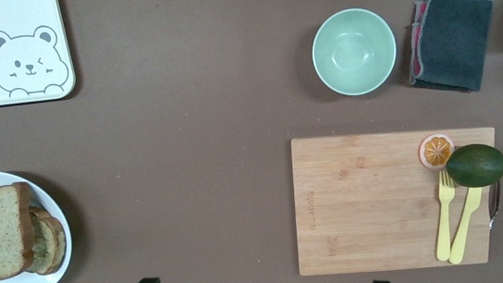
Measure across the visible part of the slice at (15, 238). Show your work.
Real size ~ 14.2 cm
Endpoints: (15, 182), (15, 275)
Apparent size = 275 - 182 = 93 px
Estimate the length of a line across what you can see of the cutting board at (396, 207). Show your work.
Real size ~ 23.6 cm
Endpoints: (392, 133), (400, 268)
Apparent size = sqrt((400 - 392)**2 + (268 - 133)**2) = 135 px
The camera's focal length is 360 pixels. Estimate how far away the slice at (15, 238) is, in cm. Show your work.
Depth = focal length * real size / apparent size = 360 * 14.2 / 93 = 55.0 cm
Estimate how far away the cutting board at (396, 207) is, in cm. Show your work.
Depth = focal length * real size / apparent size = 360 * 23.6 / 135 = 62.9 cm
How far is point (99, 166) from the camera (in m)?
0.594
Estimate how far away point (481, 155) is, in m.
0.524
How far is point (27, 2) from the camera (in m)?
0.542
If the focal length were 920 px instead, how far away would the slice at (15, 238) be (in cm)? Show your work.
Depth = focal length * real size / apparent size = 920 * 14.2 / 93 = 140.5 cm
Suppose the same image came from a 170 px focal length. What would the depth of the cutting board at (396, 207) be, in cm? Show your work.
Depth = focal length * real size / apparent size = 170 * 23.6 / 135 = 29.7 cm
